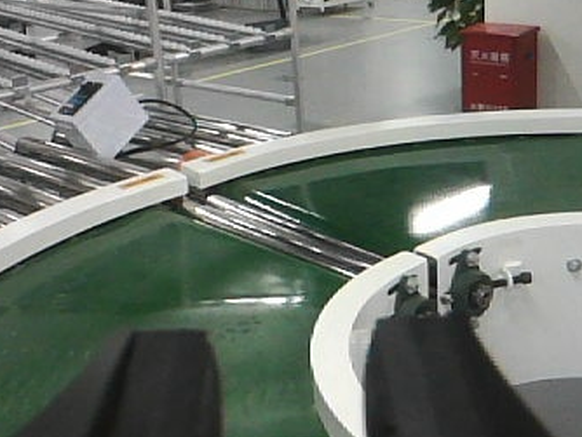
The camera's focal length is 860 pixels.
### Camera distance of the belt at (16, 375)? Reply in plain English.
That's 0.935 m.

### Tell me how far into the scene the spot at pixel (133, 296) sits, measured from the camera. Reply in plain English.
1.093 m, roughly.

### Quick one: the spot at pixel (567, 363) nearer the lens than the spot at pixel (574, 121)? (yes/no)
Yes

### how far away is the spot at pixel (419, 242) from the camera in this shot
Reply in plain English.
The spot at pixel (419, 242) sits about 1.191 m away.

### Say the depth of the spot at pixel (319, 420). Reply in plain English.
That's 0.826 m.

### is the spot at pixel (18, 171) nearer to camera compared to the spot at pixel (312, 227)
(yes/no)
No

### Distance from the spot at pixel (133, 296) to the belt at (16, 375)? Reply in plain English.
The distance is about 0.196 m.

